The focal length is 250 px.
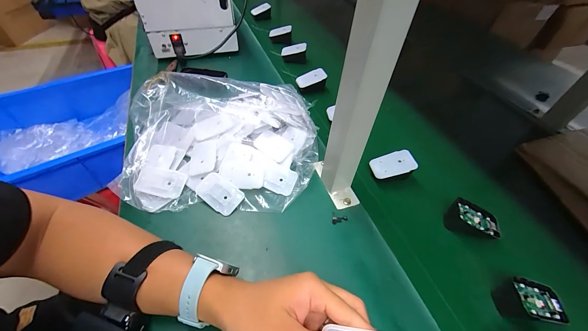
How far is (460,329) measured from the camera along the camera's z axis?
295mm

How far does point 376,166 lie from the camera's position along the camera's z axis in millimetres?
424

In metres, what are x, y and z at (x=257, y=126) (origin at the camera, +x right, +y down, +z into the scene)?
(-0.067, -0.070, 0.454)

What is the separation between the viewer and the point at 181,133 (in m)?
0.445

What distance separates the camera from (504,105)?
23.94 inches

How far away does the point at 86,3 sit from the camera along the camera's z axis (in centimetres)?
120.6

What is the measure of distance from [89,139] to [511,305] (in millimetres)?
1069

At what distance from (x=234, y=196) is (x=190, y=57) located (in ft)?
1.567

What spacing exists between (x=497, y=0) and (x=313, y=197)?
1.264m

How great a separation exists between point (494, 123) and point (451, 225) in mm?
397

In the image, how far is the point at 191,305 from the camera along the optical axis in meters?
0.237

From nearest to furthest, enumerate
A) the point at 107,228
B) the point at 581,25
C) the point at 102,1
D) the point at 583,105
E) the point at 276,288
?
the point at 276,288, the point at 107,228, the point at 583,105, the point at 102,1, the point at 581,25

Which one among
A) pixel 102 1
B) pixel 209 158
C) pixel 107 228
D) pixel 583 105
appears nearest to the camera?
pixel 107 228

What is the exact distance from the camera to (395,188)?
1.419 ft

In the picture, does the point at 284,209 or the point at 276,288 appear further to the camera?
the point at 284,209

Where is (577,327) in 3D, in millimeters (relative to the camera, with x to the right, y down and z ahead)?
(331, 188, 292)

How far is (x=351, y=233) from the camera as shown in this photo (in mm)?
357

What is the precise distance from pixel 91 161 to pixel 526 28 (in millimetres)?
1882

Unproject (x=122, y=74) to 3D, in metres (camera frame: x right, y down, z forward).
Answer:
(-0.590, -0.313, 0.863)

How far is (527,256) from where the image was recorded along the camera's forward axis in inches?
13.64

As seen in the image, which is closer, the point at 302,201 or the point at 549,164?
the point at 302,201

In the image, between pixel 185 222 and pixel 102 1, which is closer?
pixel 185 222

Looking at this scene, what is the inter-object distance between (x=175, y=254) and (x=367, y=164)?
32.3 centimetres
